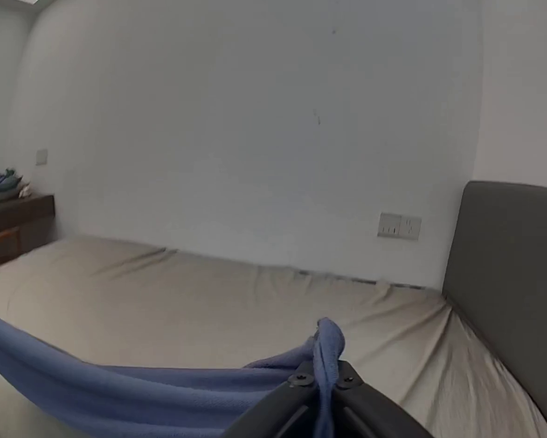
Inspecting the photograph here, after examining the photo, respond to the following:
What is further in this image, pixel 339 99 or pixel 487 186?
pixel 339 99

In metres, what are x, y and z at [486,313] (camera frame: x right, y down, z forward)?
(0.634, 0.274, 0.581)

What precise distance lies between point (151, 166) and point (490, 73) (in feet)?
5.024

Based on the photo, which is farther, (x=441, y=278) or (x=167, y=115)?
(x=167, y=115)

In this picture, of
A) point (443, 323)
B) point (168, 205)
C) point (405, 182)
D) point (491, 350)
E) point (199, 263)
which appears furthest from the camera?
point (168, 205)

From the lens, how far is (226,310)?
75.3cm

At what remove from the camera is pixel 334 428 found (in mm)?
74

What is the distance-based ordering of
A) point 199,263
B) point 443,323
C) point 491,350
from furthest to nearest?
point 199,263 → point 443,323 → point 491,350

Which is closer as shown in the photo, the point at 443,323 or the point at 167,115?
the point at 443,323

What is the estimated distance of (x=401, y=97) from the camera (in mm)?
902

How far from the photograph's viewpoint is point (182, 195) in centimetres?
116.6

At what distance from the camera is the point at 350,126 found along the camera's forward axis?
0.968m

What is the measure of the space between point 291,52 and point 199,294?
3.219 ft

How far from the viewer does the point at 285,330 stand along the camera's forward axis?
66.8 cm

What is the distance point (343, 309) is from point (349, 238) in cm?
34.1

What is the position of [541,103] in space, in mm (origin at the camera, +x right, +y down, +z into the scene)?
(750, -387, 451)

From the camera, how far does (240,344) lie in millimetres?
595

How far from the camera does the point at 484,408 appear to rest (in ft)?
1.072

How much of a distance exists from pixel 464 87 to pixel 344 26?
1.837 feet

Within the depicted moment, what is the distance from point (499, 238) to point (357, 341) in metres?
0.529

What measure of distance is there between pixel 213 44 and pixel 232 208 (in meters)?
0.748

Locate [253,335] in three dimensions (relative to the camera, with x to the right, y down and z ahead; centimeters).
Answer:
(-6.0, 29.4, 64.0)

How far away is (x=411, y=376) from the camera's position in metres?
0.464
